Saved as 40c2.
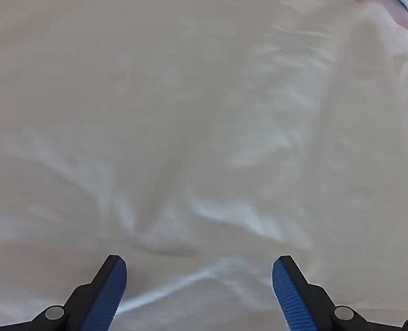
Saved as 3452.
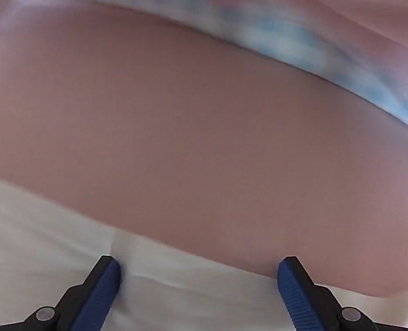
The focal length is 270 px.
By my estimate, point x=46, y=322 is six centimetres from the camera.
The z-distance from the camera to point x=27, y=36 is twenty centimetres.
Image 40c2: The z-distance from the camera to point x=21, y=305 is thirteen centimetres.
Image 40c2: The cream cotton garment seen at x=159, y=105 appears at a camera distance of nineteen centimetres.
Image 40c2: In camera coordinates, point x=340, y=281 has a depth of sixteen centimetres.
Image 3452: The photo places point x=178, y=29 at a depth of twenty-two centimetres.
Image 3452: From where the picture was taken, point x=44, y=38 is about twenty centimetres away.
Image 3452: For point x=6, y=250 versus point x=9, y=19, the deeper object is point x=9, y=19.
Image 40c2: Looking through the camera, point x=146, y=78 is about twenty centimetres away.
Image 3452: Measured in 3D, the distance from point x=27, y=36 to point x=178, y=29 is fifteen centimetres.
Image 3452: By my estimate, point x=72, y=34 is twenty-one centimetres from the camera.
